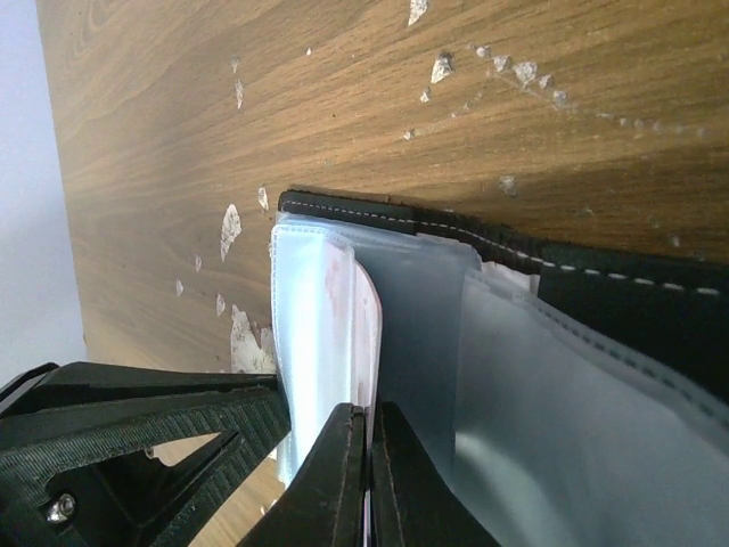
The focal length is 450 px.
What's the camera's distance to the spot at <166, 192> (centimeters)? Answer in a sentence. Relative to the camera, the spot at <166, 192> sits at a depth of 22.8 centimeters.
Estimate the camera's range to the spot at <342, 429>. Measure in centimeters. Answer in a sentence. The spot at <342, 429> has a depth from the camera of 8.0 centimeters.
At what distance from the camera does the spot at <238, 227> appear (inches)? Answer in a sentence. The distance from the camera to the spot at <238, 227> is 6.7 inches.
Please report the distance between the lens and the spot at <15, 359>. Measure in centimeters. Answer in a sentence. The camera sees the spot at <15, 359> at a depth of 49.9 centimeters.
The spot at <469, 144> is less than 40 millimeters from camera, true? Nope
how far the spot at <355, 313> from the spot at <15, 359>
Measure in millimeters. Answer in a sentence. The distance of the spot at <355, 313> from the spot at <15, 359> is about 562 millimeters.
